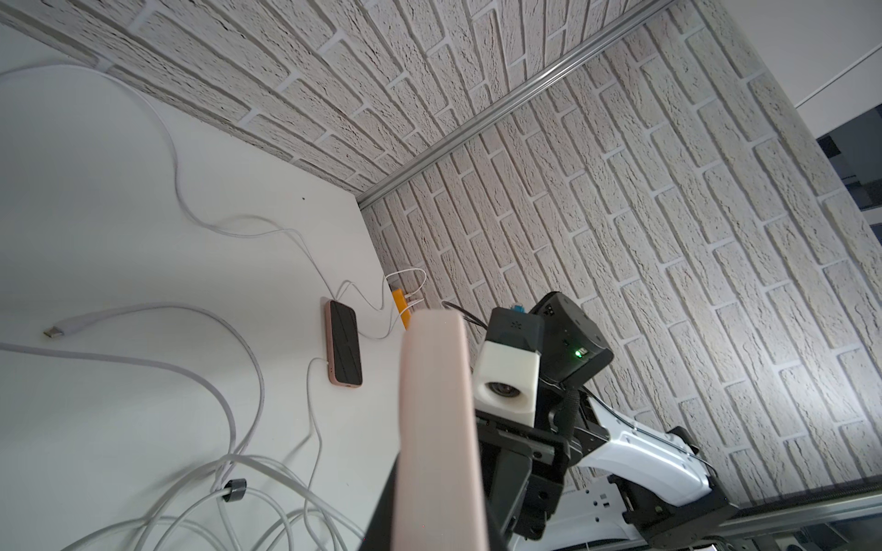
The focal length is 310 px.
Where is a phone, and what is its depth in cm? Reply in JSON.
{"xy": [344, 354], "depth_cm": 53.7}
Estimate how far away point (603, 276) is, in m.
0.71
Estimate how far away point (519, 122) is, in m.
0.77
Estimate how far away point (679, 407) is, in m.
0.67
